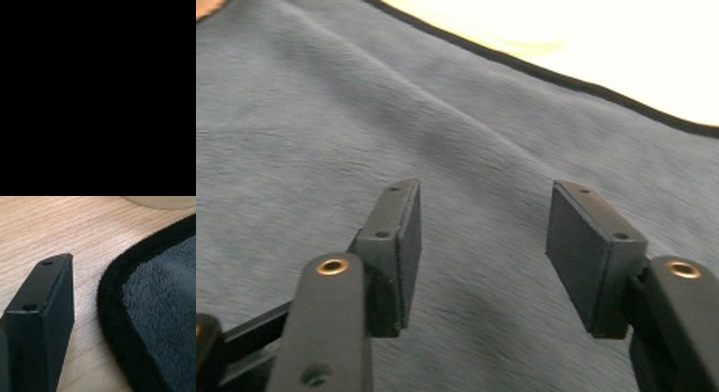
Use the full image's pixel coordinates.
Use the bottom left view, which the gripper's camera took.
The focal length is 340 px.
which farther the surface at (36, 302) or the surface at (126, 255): the surface at (126, 255)
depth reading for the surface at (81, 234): 0.136 m
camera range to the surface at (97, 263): 0.131 m
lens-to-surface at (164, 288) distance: 0.127 m
